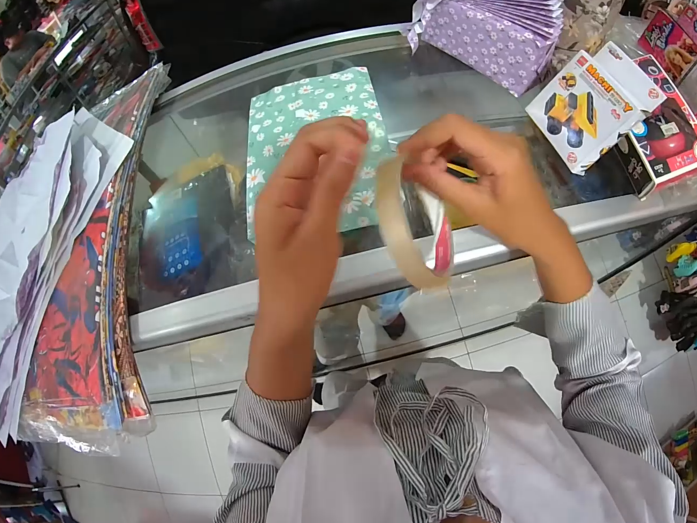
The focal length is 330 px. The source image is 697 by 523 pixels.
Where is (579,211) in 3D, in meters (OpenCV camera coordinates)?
(0.219, -0.052, 0.257)

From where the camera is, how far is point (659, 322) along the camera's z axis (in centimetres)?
107.8

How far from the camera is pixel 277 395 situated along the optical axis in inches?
9.80

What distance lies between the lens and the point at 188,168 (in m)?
0.546

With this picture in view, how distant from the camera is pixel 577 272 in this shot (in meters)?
0.213

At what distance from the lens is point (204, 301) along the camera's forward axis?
0.277 metres

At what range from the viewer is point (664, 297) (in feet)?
2.987

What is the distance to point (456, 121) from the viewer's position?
173mm

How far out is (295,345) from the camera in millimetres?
218

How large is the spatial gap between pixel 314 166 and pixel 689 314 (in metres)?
1.573

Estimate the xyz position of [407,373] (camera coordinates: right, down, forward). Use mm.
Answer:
(90, 177, 492)

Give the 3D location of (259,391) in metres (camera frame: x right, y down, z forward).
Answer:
(-0.076, 0.103, 0.246)

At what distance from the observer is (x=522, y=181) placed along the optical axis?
0.581 feet
